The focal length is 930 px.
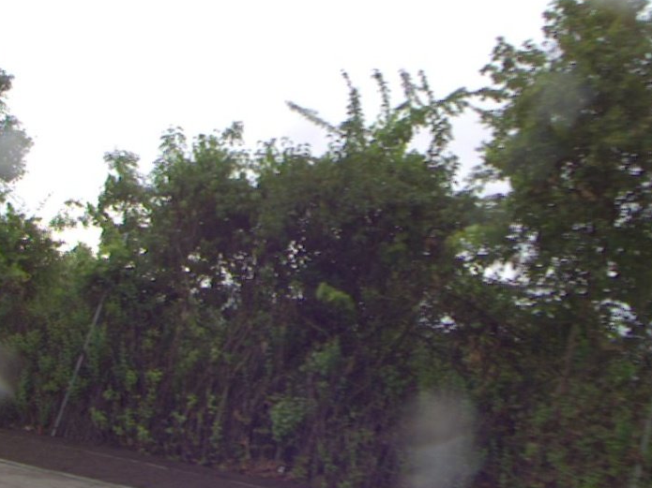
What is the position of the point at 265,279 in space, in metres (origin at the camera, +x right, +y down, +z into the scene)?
(-0.78, 0.44, 11.88)

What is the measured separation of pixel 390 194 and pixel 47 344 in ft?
19.8

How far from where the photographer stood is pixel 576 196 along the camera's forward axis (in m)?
9.76

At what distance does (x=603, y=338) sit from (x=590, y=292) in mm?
561

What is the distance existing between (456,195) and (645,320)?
137 inches

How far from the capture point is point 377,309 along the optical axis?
1228 cm

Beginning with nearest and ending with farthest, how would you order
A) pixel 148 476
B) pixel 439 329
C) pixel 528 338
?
pixel 148 476, pixel 528 338, pixel 439 329

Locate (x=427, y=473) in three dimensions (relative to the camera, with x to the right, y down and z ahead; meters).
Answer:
(1.13, 2.47, 10.19)

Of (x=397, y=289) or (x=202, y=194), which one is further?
(x=202, y=194)

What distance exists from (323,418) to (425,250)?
7.63ft

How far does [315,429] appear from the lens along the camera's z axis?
36.7 ft

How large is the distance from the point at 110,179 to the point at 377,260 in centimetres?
531

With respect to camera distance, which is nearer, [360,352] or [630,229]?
[630,229]

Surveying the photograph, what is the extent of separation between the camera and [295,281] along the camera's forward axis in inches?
565

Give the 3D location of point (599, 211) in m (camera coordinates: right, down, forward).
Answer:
(2.91, -0.31, 10.25)

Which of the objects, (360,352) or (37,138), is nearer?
(360,352)

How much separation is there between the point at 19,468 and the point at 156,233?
467 cm

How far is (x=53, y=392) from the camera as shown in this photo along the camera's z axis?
1296cm

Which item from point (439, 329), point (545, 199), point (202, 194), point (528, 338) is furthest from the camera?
point (202, 194)

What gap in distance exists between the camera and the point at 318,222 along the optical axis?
11.6 meters

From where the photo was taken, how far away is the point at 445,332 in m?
12.0

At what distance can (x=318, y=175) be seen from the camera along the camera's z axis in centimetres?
1182

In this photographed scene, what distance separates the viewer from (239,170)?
13.3m
